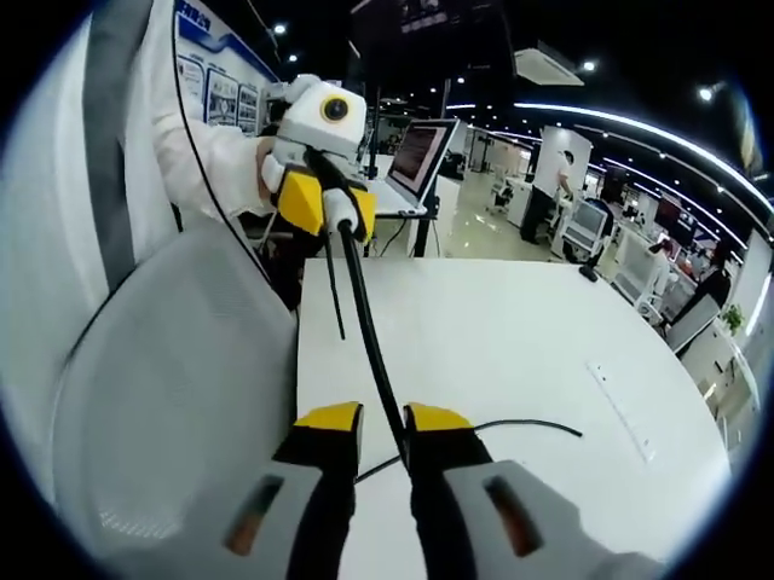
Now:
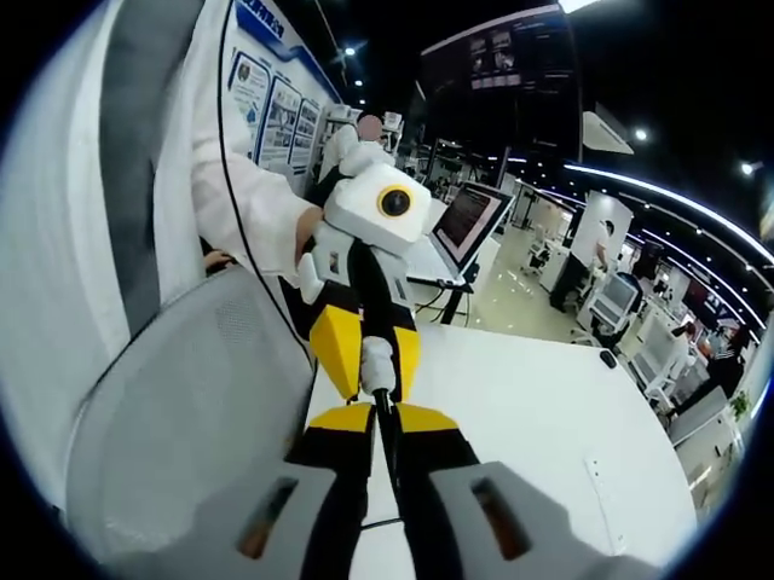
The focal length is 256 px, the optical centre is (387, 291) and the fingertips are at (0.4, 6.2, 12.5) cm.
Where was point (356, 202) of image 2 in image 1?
[303, 115]
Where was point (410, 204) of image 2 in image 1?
[348, 109]
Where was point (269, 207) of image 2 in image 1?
[229, 149]
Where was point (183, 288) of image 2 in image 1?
[156, 245]
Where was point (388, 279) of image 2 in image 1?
[341, 169]
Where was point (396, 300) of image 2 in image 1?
[349, 177]
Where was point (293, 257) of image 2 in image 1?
[256, 186]
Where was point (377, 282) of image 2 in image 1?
[331, 170]
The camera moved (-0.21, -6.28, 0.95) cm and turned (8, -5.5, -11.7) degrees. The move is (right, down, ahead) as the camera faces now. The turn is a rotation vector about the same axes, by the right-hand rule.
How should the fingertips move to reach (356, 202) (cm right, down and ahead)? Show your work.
Same point in image 1: (303, 115)
Lens distortion: too large to triangulate
Estimated depth ≈ 18.0 cm
Right of the camera ≈ -2.3 cm
Down from the camera ≈ -6.6 cm
From the fingertips = (right, down, depth) − fingertips = (-2.3, -6.6, 18.0) − (0.4, 6.2, 12.5) = (-2.7, -12.8, 5.5) cm
Between the fingers? no
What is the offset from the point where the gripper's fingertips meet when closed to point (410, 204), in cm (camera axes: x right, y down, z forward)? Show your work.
Same point in image 1: (348, 109)
Lens distortion: too large to triangulate
Estimated depth ≈ 19.0 cm
Right of the camera ≈ 1.8 cm
Down from the camera ≈ -6.8 cm
From the fingertips = (right, down, depth) − fingertips = (1.8, -6.8, 19.0) − (0.4, 6.2, 12.5) = (1.4, -13.0, 6.5) cm
Between the fingers? no
